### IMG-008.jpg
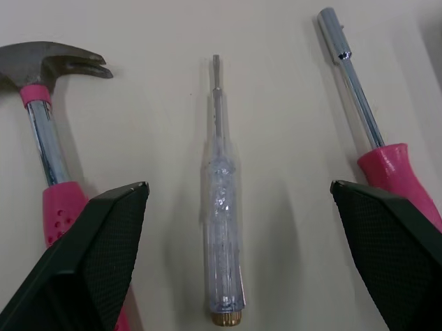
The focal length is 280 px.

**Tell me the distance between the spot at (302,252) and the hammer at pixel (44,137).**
approximately 132 mm

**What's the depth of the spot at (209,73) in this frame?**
approximately 152 mm

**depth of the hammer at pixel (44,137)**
approximately 125 mm

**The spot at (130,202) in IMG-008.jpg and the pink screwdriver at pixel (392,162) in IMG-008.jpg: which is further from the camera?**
the pink screwdriver at pixel (392,162) in IMG-008.jpg

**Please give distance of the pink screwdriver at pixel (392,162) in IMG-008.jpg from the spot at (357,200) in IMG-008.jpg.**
approximately 59 mm

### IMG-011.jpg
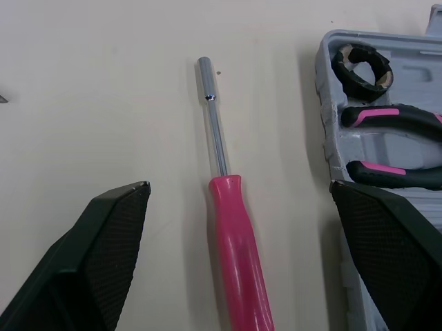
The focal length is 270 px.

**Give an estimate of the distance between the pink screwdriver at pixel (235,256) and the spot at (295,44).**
approximately 171 mm

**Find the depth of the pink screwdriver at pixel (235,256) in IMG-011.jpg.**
approximately 141 mm

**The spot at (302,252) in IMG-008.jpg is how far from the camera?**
approximately 131 mm

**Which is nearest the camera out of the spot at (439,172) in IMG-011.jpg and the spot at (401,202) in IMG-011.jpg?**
the spot at (401,202) in IMG-011.jpg

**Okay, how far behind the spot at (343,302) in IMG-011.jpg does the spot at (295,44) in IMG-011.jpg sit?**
approximately 63 mm

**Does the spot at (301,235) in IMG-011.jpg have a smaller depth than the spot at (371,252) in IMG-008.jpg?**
no

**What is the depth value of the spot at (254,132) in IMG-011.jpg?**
approximately 187 mm

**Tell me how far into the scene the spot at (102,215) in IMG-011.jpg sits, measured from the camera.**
approximately 68 mm

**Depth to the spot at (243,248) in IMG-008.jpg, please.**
approximately 131 mm

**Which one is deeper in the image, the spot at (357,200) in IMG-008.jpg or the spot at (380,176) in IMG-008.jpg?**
the spot at (380,176) in IMG-008.jpg

